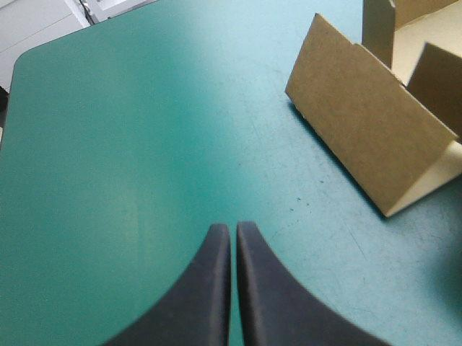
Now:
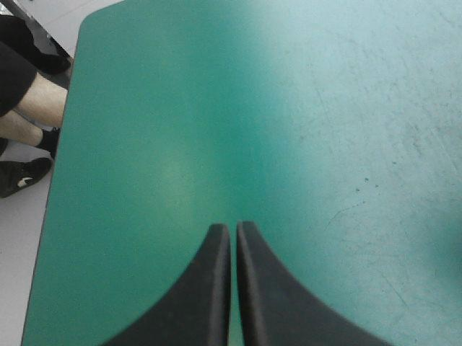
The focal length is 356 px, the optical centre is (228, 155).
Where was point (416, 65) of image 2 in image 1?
hidden
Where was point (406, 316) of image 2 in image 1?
hidden
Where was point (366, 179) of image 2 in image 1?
[298, 199]
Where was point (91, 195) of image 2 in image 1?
[31, 239]
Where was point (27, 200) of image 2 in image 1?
out of view
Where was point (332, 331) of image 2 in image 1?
on the gripper
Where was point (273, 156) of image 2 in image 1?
[213, 183]
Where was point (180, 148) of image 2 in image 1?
[122, 182]
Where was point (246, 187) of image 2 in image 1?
[190, 216]
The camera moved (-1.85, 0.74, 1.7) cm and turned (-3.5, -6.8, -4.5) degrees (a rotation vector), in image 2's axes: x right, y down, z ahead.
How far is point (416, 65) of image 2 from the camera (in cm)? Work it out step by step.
Same point in image 1: hidden, so can't triangulate
Depth ≈ 38.7 cm
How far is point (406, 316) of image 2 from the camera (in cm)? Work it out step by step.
Same point in image 1: hidden, so can't triangulate
Depth ≈ 27.9 cm
